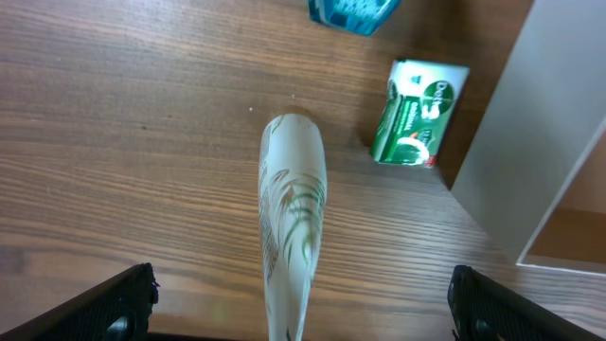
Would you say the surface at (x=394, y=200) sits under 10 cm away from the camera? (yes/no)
no
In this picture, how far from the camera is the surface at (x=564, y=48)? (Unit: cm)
20.5
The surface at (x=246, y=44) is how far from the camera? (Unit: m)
0.247
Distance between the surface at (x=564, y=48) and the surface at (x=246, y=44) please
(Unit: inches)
8.9
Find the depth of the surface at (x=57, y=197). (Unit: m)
0.307
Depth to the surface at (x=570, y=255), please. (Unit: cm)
24.3
